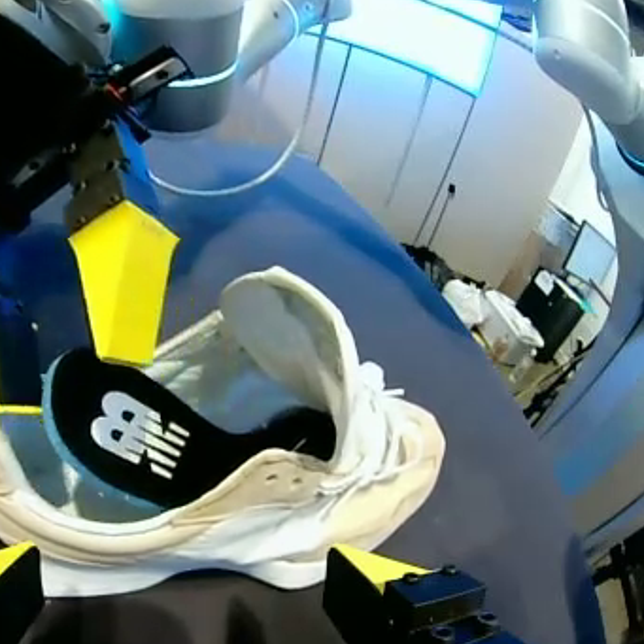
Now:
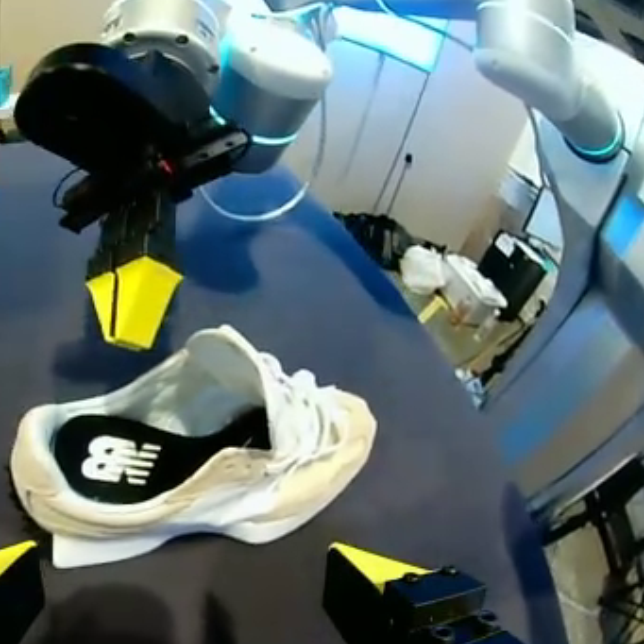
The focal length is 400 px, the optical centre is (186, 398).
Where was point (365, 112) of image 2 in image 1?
[410, 138]
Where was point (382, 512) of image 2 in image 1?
[441, 553]
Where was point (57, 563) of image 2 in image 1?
hidden
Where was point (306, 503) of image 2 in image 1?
[361, 539]
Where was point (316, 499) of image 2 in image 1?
[372, 535]
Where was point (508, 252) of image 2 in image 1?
[548, 289]
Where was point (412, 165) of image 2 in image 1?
[455, 195]
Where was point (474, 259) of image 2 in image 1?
[513, 297]
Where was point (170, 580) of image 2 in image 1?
[171, 629]
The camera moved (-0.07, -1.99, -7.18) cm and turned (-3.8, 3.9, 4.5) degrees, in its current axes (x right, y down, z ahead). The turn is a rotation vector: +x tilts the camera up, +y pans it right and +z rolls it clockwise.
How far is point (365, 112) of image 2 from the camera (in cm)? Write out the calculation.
In image 1: (410, 138)
Lens distortion: too large to triangulate
Depth ≈ 165.3 cm
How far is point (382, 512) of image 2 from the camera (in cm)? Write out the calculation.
In image 1: (441, 553)
Lens distortion: too large to triangulate
Depth ≈ 32.3 cm
